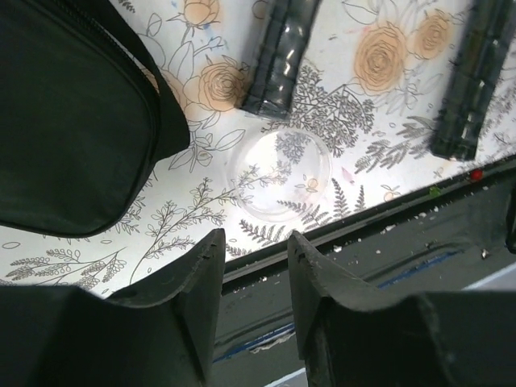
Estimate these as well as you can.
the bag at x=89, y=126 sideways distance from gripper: Left 0.078 meters.
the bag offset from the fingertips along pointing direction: 0.037 meters.
